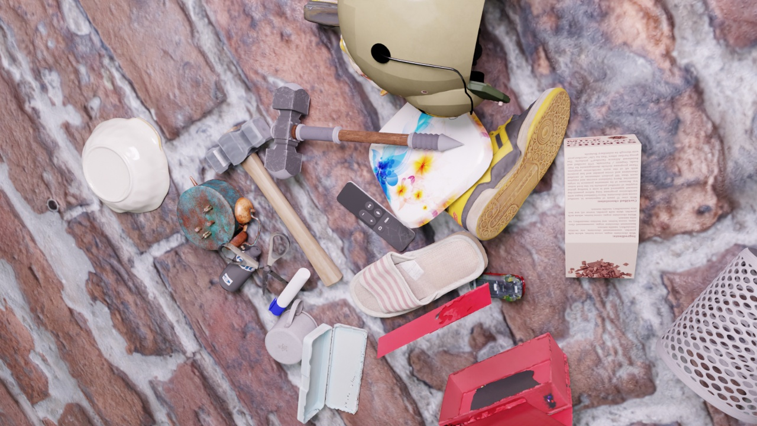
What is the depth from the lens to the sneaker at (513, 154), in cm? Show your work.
Opposite edges: (563, 88), (464, 228)
Actual size across the view ≈ 25.0 cm
Apparent size = sqrt((563 - 464)^2 + (228 - 88)^2) = 171 px
Focal length ≈ 540 px
Depth = focal length * actual size / apparent size = 540 * 25.0 / 171 = 78.9 cm
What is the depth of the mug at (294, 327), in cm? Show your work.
Opposite edges: (308, 313), (274, 359)
Actual size across the view ≈ 10.7 cm
Apparent size = sqrt((308 - 274)^2 + (359 - 313)^2) = 57 px
Depth = focal length * actual size / apparent size = 540 * 10.7 / 57 = 101.4 cm
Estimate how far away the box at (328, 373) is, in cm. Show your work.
Opposite edges: (319, 325), (310, 419)
Actual size across the view ≈ 17.9 cm
Apparent size = sqrt((319 - 310)^2 + (419 - 325)^2) = 94 px
Depth = focal length * actual size / apparent size = 540 * 17.9 / 94 = 102.8 cm
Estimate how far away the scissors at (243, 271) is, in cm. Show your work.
Opposite edges: (218, 277), (288, 250)
Actual size across the view ≈ 13.5 cm
Apparent size = sqrt((288 - 218)^2 + (277 - 250)^2) = 75 px
Depth = focal length * actual size / apparent size = 540 * 13.5 / 75 = 97.2 cm
